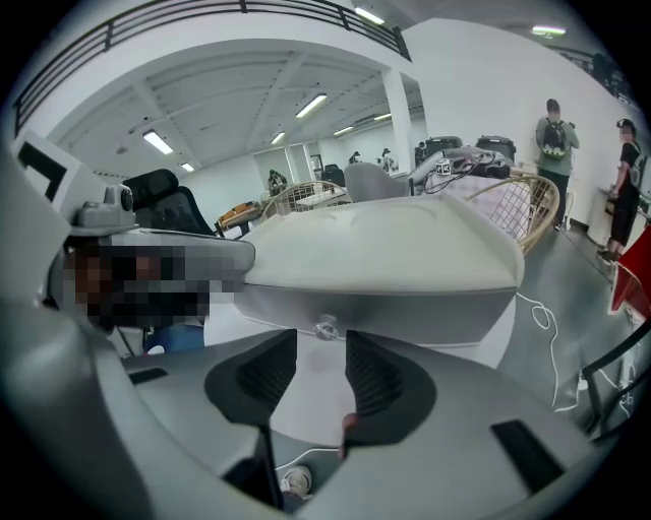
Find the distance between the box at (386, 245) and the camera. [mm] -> ~116 millimetres
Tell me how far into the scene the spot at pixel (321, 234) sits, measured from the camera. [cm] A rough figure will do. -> ~14 centimetres
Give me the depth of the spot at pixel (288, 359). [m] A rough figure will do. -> ~0.08 metres
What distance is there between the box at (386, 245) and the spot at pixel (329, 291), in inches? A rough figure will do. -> ~2 inches
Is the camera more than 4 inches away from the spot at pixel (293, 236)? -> Yes
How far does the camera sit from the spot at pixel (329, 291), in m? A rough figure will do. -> ~0.11 metres
